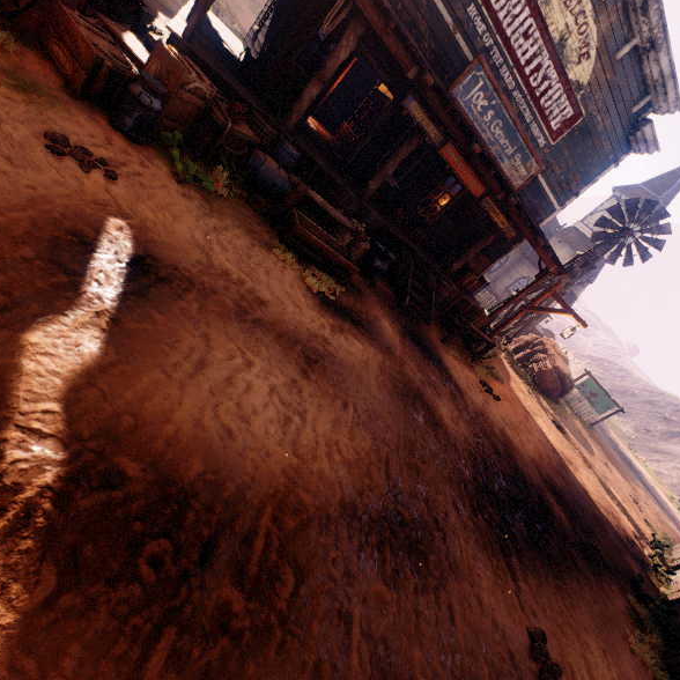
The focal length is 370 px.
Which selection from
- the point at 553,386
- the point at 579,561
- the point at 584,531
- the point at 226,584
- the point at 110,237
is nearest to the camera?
the point at 226,584

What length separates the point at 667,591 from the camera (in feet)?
32.3

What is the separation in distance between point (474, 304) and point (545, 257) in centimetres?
252

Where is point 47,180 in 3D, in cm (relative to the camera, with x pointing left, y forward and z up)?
(261, 325, 142)

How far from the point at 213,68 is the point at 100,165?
160 inches

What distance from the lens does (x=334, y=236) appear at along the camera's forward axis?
872cm

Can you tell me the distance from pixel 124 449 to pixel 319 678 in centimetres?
182

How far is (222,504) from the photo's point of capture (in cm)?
250

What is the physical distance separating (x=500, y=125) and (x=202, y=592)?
10.1m

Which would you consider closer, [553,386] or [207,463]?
[207,463]

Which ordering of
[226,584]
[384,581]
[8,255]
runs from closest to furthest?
[226,584], [8,255], [384,581]

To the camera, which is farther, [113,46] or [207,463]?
[113,46]

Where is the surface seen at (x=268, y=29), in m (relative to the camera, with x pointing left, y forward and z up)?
(2.11, 10.87, 9.18)

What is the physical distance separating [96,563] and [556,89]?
1368 cm

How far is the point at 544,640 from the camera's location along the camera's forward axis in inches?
167

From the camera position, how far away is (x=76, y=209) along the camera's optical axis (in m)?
3.29

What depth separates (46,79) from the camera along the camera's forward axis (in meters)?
4.34

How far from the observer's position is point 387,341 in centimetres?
712

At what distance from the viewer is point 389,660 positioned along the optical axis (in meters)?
2.65

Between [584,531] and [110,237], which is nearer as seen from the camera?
[110,237]

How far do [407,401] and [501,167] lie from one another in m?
6.98

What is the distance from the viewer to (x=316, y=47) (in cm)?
838

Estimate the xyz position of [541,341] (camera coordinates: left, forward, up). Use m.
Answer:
(-10.76, 19.95, -0.10)
